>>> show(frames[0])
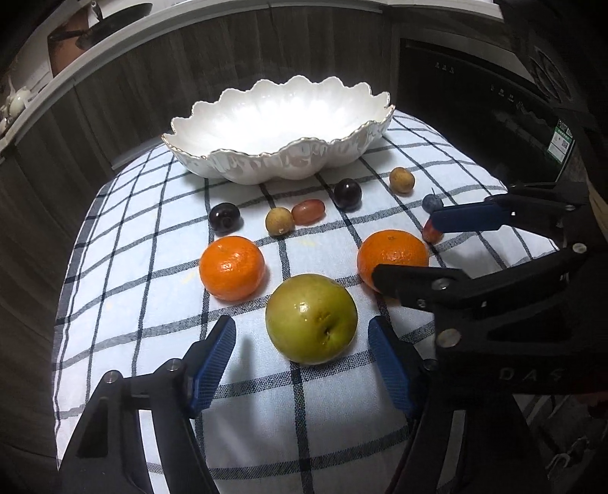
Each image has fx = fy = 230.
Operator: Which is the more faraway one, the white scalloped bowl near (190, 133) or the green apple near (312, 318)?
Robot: white scalloped bowl
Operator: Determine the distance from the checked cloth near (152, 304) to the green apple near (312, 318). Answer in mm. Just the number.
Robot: 138
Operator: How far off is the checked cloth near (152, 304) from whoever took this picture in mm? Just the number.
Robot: 158
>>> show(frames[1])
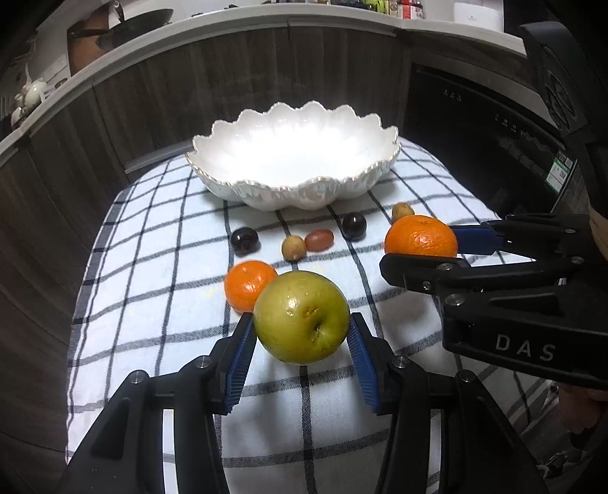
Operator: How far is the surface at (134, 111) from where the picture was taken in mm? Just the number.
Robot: 445
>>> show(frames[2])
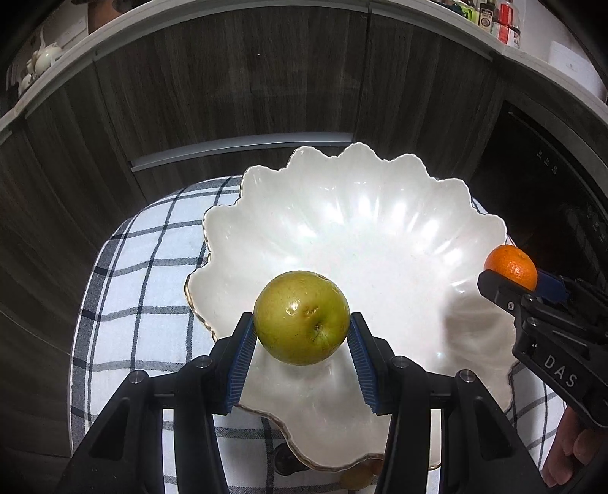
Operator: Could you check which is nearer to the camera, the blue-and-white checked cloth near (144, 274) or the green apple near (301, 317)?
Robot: green apple
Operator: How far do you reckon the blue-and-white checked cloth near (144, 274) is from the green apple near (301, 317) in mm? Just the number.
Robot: 200
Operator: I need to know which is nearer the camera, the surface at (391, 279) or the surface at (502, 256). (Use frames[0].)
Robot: surface at (391, 279)
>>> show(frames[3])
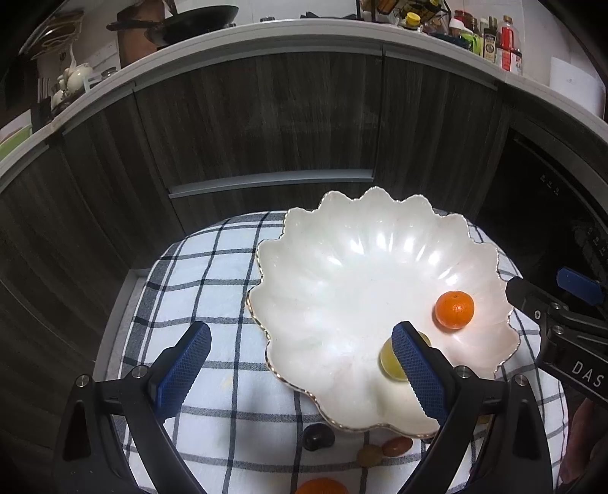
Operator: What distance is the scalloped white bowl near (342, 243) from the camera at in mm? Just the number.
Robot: 297
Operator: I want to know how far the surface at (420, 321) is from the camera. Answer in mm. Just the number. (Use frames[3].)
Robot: 231
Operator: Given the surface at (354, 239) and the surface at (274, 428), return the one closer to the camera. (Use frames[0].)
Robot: surface at (274, 428)
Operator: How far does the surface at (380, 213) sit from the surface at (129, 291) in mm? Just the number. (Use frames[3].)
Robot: 1039
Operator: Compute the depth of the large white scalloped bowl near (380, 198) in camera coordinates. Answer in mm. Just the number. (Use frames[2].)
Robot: 244
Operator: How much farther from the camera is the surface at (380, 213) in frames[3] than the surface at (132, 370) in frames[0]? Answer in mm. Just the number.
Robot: 173
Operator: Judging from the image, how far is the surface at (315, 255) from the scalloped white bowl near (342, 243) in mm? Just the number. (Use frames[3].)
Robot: 42
